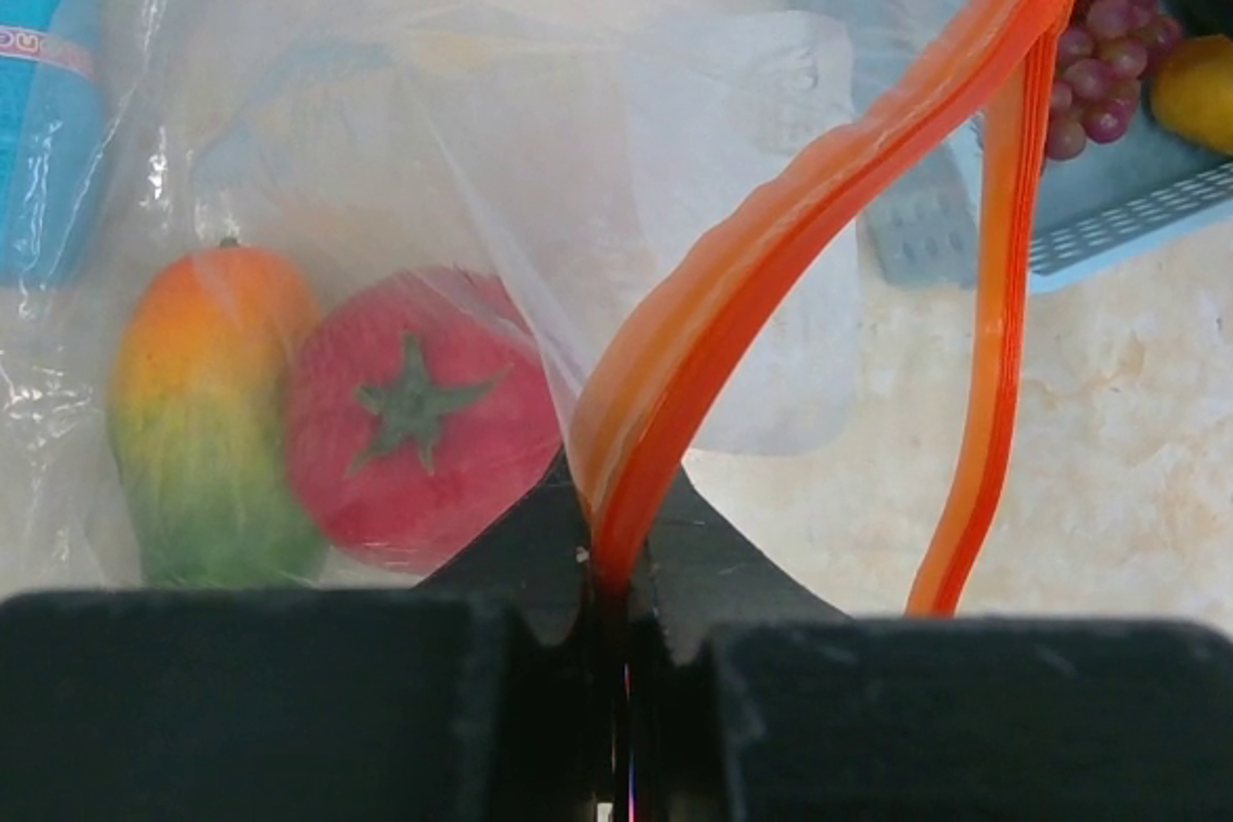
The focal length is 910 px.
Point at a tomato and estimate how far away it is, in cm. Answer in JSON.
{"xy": [422, 428], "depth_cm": 26.8}
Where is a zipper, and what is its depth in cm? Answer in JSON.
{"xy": [674, 351], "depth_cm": 9.1}
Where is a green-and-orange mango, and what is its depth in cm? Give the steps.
Location: (223, 319)
Endpoints: (110, 418), (282, 413)
Span in pixels = sqrt((282 - 110)**2 + (418 - 413)**2) = 172 px
Physical span ~ 5.4 cm
Distance from the camera = focal length * physical span / span in pixels = 910 * 5.4 / 172 = 28.6 cm
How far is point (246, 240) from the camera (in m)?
0.291
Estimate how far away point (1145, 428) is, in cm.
41.5
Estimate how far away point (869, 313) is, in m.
0.375
